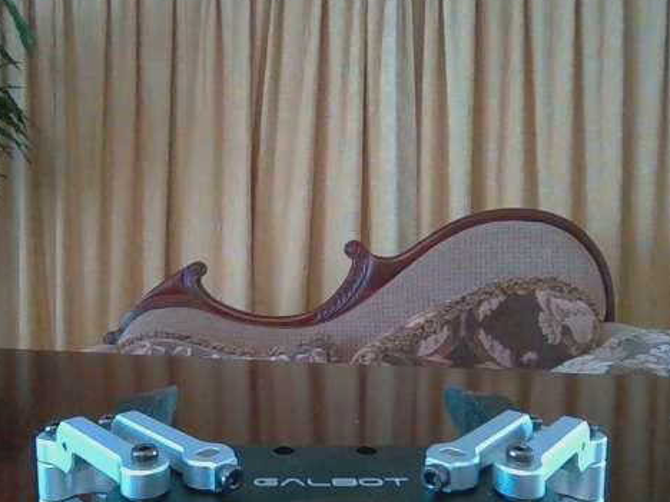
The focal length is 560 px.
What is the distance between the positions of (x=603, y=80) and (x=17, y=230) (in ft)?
8.74

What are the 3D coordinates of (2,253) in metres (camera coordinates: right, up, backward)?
(-1.604, -0.012, -2.561)

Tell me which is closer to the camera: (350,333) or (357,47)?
(350,333)

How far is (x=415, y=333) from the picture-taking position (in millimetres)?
1639

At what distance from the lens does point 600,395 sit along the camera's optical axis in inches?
23.74

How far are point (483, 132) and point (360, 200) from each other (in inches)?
23.19

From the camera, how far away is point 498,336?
1584 mm

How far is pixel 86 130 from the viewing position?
253.3cm

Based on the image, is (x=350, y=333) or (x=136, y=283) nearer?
(x=350, y=333)

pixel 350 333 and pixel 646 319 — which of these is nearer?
pixel 350 333

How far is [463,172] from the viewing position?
2420 millimetres

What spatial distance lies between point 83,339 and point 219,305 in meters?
0.99

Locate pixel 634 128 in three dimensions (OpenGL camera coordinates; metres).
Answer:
(1.201, 0.494, -2.374)

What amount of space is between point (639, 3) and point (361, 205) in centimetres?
136.1

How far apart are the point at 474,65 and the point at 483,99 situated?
14.7cm

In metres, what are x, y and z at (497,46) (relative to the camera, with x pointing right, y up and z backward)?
(0.672, 0.854, -2.425)

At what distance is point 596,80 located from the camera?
2382mm

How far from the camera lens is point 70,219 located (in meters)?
2.54

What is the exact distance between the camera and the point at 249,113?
2.46 meters

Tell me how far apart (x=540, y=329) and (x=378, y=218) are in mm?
987

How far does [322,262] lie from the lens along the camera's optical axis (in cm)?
246.7
